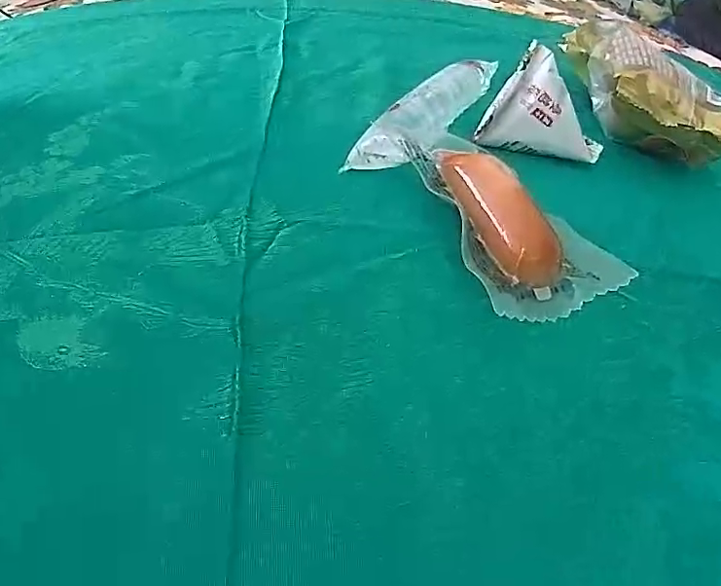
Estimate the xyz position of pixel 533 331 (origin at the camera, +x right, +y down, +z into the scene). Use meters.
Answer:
(0.050, 0.009, 0.170)

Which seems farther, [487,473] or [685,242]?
[685,242]

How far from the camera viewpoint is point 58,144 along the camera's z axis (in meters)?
0.236

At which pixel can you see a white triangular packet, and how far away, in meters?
(536, 108), 0.246 meters

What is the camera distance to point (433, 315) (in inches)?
6.65

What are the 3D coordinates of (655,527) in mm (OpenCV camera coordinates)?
(73, 51, 125)

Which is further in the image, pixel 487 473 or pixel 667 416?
pixel 667 416

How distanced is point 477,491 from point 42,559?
9.6 centimetres

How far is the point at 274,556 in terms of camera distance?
0.110 m

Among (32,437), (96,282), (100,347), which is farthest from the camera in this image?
(96,282)

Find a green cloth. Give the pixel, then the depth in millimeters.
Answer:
(166, 369), 144 millimeters

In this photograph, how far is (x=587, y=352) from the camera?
167 millimetres

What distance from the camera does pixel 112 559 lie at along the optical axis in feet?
0.341

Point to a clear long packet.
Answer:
[417,113]

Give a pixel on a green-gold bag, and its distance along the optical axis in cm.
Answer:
(656, 93), 25.4 cm

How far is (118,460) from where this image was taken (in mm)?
122

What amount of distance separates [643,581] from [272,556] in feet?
0.276

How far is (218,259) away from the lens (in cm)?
17.9

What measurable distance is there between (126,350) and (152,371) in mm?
11

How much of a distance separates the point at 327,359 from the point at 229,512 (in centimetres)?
4.9

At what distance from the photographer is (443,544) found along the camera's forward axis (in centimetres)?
11.6
